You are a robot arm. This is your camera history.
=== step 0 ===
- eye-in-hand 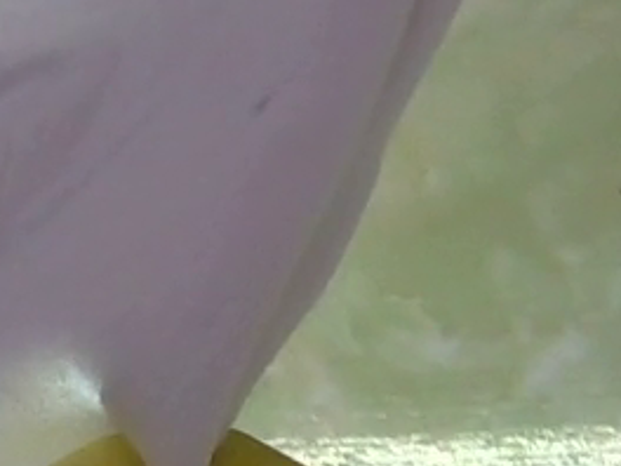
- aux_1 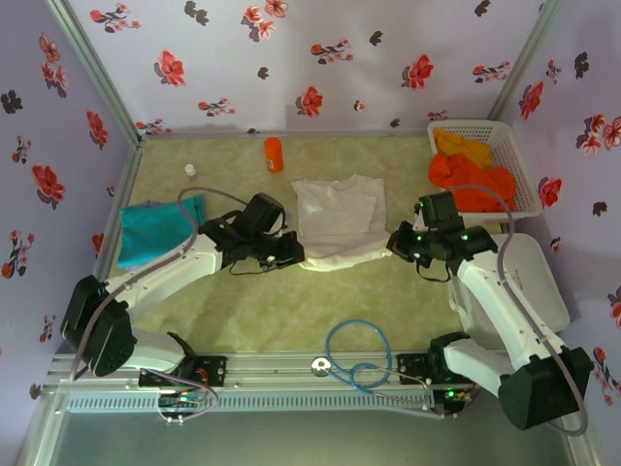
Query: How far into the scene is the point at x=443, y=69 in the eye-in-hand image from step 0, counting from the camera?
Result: 23.3 cm
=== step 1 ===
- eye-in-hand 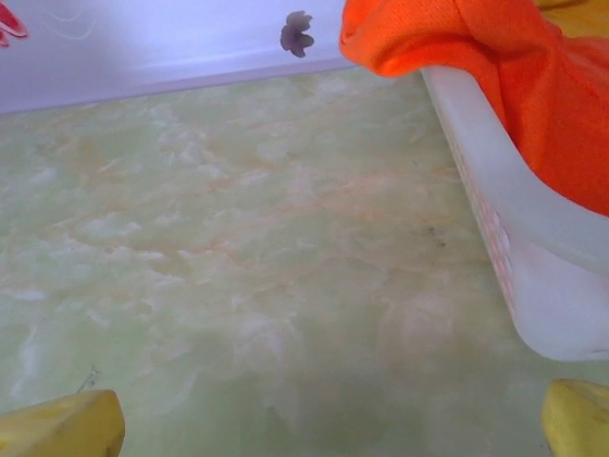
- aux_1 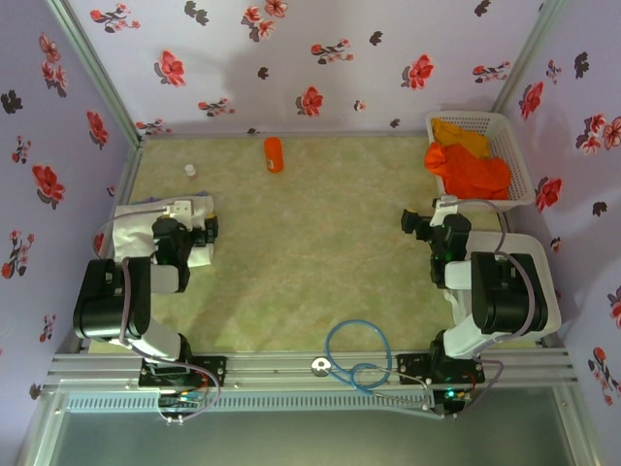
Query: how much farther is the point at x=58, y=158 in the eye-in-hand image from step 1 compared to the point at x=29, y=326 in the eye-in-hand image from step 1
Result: 12.6 cm
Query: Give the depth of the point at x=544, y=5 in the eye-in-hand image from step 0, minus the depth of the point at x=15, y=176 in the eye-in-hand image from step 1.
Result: -12.2 cm
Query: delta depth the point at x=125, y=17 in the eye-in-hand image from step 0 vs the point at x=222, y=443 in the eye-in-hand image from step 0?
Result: 13.8 cm
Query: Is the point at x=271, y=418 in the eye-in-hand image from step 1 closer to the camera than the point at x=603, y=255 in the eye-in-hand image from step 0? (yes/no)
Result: Yes
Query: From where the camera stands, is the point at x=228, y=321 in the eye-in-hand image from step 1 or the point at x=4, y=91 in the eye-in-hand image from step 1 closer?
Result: The point at x=228, y=321 in the eye-in-hand image from step 1
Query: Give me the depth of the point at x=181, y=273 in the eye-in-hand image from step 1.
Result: 23.9 cm
